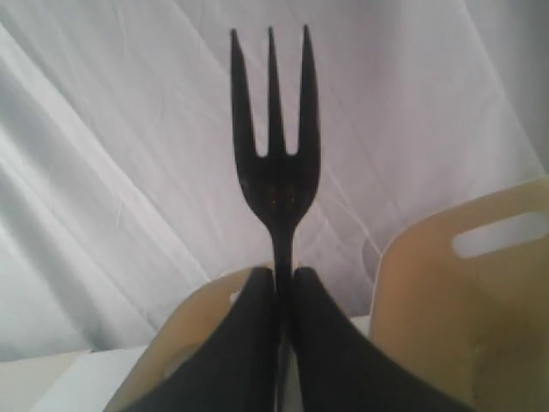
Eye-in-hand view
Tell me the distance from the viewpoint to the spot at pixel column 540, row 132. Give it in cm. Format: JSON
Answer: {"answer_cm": 42}
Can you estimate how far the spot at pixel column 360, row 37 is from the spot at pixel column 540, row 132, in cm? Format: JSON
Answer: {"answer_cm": 20}
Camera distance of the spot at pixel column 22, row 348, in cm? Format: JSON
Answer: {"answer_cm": 86}
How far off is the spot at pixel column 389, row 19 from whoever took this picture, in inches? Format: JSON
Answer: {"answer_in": 16}
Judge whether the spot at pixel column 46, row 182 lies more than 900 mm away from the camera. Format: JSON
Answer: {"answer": false}
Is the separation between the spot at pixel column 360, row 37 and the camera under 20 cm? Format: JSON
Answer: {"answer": false}
